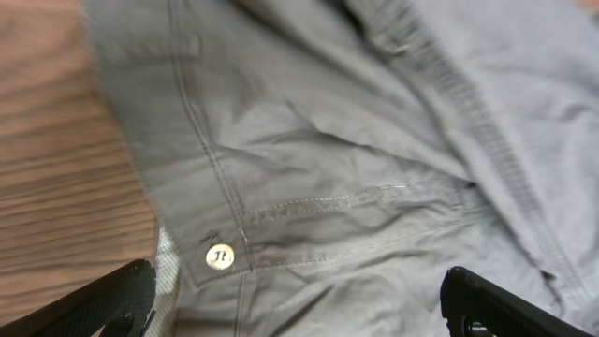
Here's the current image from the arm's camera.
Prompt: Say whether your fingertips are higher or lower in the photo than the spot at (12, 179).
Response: lower

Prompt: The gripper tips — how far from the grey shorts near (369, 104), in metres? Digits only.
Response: 0.100

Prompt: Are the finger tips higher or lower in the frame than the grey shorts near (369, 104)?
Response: lower

